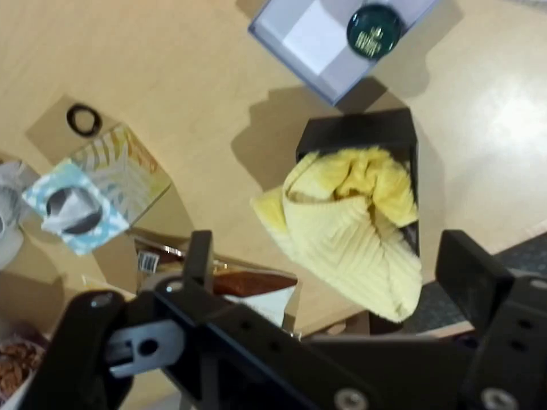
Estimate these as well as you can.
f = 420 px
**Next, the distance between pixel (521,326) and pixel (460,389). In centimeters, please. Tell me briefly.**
It's about 2.5 cm.

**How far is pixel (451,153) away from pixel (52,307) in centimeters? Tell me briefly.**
Best guess: 81.0 cm.

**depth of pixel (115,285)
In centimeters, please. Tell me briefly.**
77.3 cm or so.

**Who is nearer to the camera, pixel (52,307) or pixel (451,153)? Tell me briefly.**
Pixel (451,153), by the look of it.

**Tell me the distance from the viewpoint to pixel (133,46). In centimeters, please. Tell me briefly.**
Looks like 53.2 cm.

